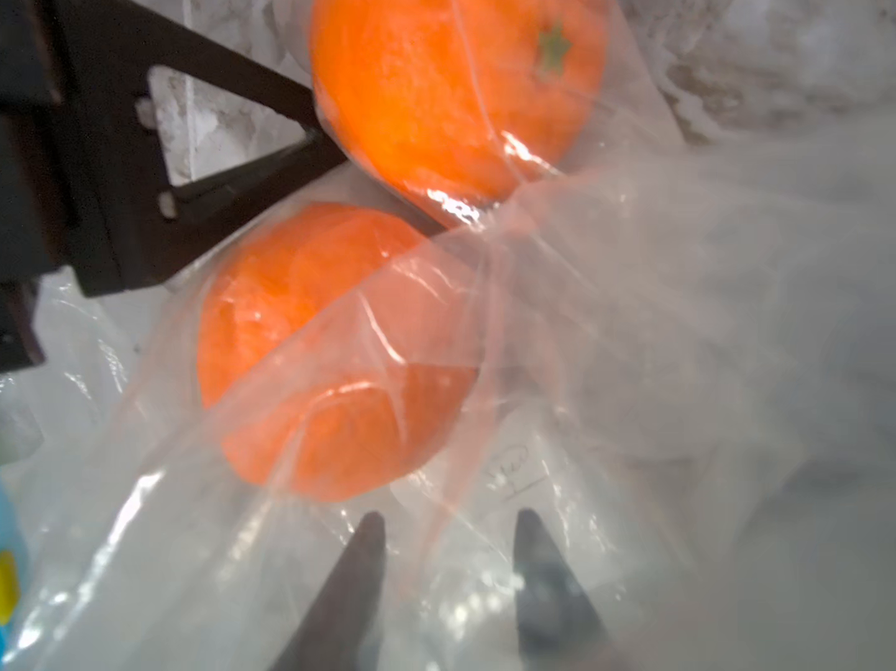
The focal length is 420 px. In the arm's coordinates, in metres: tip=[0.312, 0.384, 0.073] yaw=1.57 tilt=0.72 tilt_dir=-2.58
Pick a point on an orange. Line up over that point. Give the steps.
Orange: pixel (461, 17)
Going straight down, the gripper lands at: (515, 476)
Gap right in the image ≈ 0.008 m (measured parallel to the ground, though from here the point appears left of the landing spot)
Gap up in the image ≈ 0.107 m
Image right, in the arm's axes = (cos(yaw), sin(yaw)) = (cos(1.57), sin(1.57)) = (0.001, 1.000)
Image up, in the arm's axes = (-sin(yaw), cos(yaw)) = (-1.000, 0.001)
Move = gap right × image right + gap up × image up = 0.008 × (0.001, 1.000) + 0.107 × (-1.000, 0.001) = (-0.107, 0.008) m
Target = tip + move = (0.312, 0.384) + (-0.107, 0.008) = (0.205, 0.392) m
Distance to move = √((-0.107)² + 0.008²) = 0.107 m
Lined up before the move (within 0.02 m)? 0.107 ≥ 0.02, so no
